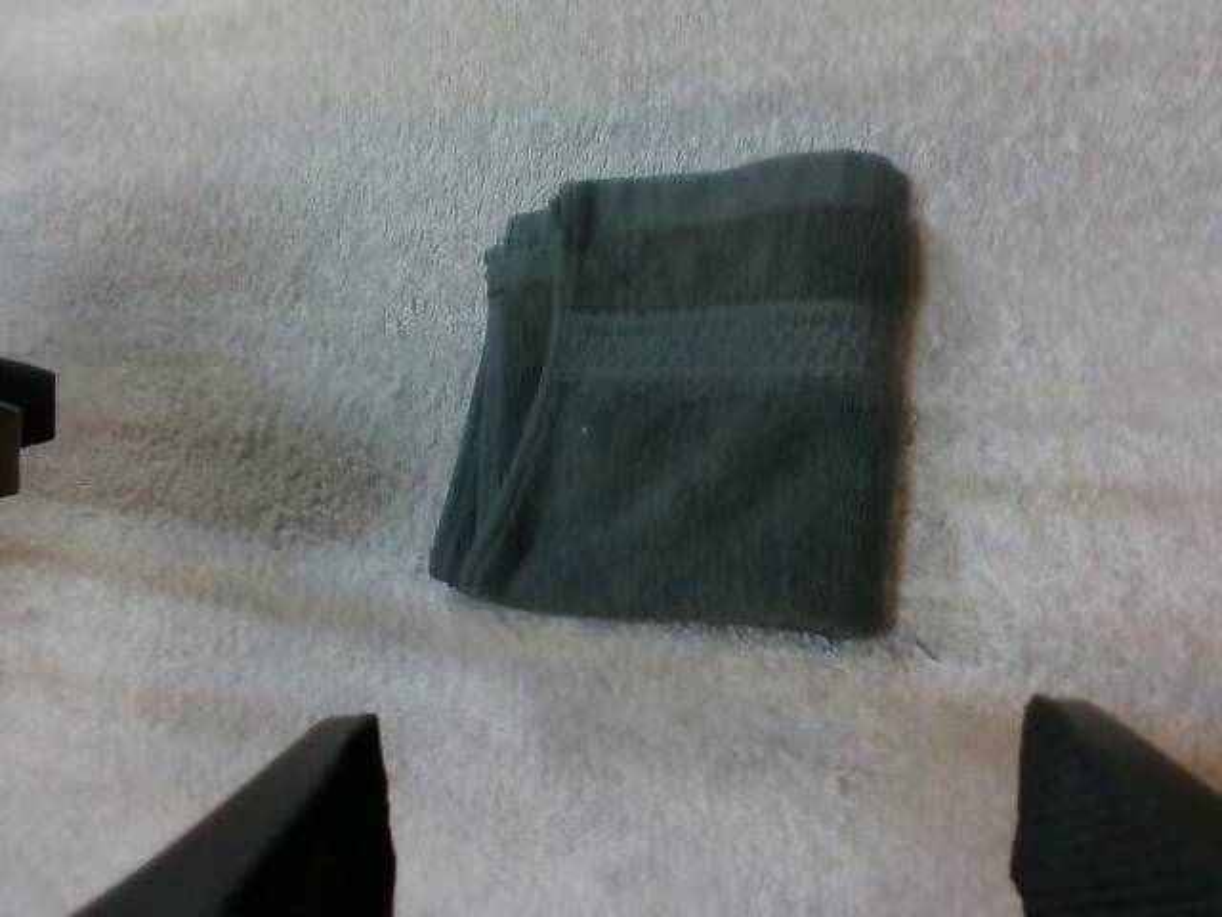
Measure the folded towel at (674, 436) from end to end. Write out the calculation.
True span ~ 16.9 cm
Endpoints: (660, 620), (695, 175)
Span in the image = sqrt((695 - 660)**2 + (620 - 175)**2) = 446 px
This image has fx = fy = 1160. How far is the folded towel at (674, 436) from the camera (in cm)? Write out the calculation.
Distance = focal length * true span / span in the image = 1160 * 16.9 / 446 = 44.0 cm
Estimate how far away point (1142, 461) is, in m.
0.351
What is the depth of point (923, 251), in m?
0.400
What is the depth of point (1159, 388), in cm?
35.5
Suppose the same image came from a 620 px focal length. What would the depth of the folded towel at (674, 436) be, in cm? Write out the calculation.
Distance = focal length * true span / span in the image = 620 * 16.9 / 446 = 23.5 cm
